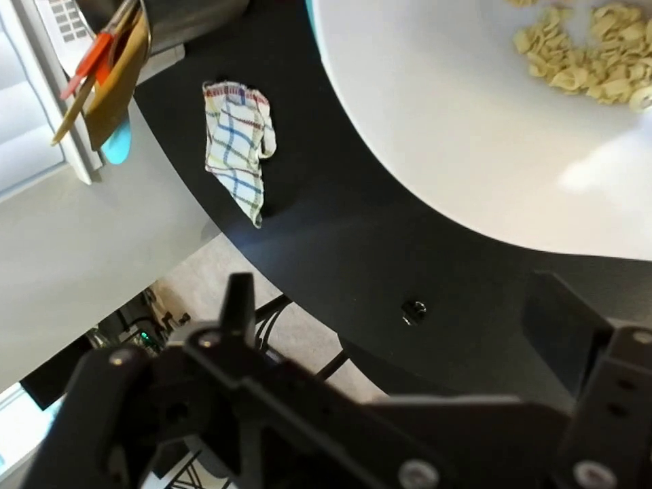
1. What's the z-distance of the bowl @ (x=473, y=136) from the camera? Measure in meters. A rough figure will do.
0.40 meters
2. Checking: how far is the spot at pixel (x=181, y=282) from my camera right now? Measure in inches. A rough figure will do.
135 inches
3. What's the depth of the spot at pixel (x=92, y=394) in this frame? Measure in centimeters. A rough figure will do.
9 centimeters
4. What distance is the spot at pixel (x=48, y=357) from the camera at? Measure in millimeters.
1017 millimeters
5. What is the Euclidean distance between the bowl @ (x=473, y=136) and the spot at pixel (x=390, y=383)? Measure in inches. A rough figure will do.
24 inches
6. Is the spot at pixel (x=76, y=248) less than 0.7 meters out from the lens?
No
